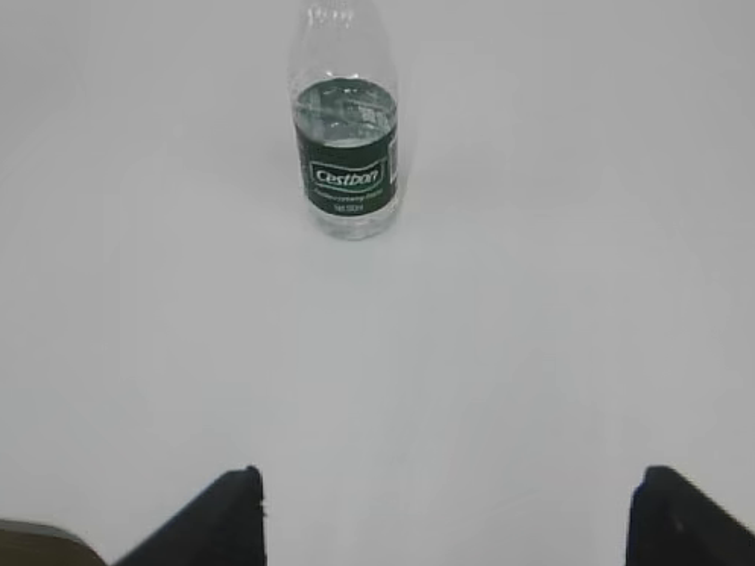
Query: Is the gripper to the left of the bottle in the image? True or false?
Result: false
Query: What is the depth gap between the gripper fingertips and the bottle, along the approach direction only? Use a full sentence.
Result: The fingertips would come level with the bottle after a forward move of 285 mm.
